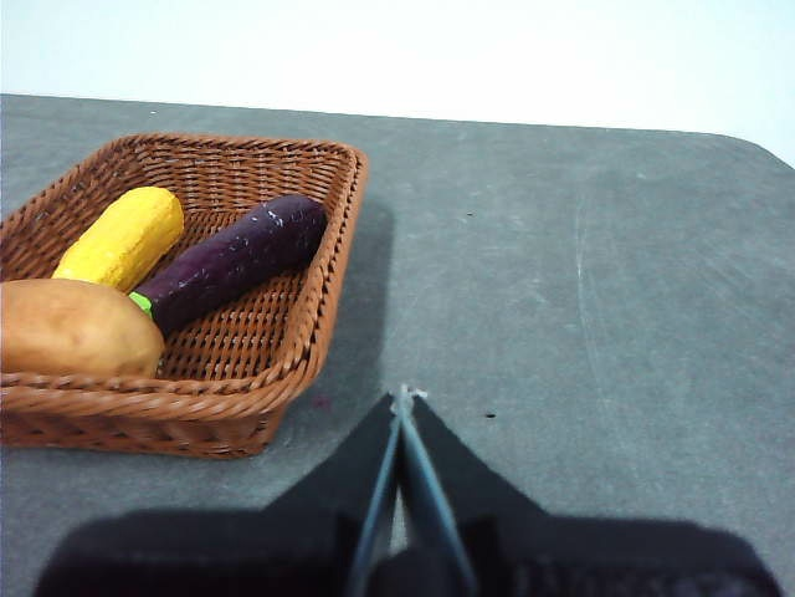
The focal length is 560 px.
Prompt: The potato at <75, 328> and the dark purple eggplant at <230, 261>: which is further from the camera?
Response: the dark purple eggplant

